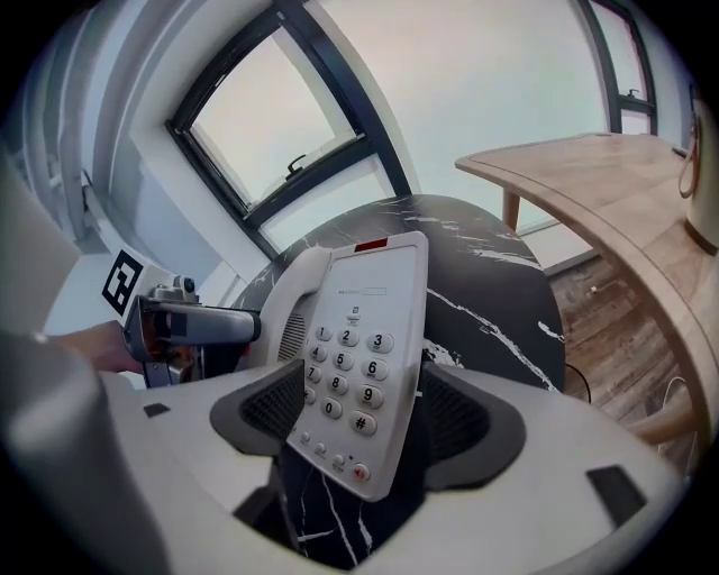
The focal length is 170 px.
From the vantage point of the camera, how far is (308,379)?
13.3 cm

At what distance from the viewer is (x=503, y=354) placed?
0.348ft

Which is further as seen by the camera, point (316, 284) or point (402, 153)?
point (402, 153)

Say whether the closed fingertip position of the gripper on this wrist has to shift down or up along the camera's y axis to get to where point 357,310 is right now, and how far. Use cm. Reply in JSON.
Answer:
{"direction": "up", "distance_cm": 3.1}

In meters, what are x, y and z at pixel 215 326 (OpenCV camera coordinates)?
(-0.109, 0.031, 0.102)

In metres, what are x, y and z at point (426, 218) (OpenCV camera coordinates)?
(0.121, -0.122, 0.292)

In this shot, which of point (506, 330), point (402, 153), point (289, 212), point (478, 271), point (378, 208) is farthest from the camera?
point (289, 212)

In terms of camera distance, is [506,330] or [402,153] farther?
[402,153]

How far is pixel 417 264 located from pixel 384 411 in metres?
0.107

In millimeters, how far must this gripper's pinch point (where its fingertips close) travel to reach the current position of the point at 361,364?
12

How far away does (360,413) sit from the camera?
0.097 meters

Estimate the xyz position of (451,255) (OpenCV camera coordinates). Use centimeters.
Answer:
(11.7, -3.8, 20.3)

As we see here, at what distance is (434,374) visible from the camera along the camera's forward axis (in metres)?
0.073

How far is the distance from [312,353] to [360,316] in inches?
2.18

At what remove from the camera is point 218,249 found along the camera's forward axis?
2.435 feet

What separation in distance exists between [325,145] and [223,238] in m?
0.735

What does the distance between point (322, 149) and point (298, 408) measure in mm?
973

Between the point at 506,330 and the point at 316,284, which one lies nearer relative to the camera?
the point at 506,330

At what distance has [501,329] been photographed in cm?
11.9

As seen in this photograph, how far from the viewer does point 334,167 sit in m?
0.709

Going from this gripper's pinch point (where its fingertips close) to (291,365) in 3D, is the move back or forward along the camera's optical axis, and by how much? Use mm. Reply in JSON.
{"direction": "back", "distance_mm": 27}

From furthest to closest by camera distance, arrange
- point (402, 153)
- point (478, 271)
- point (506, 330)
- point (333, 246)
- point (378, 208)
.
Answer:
1. point (402, 153)
2. point (378, 208)
3. point (333, 246)
4. point (478, 271)
5. point (506, 330)

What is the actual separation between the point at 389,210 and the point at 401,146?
52.8 centimetres

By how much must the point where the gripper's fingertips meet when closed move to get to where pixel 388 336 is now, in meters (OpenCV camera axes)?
(0.026, -0.017, 0.007)

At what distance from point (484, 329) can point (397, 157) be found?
30.17 inches

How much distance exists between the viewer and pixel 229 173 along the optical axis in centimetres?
75.3

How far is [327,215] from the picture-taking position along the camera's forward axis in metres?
0.917
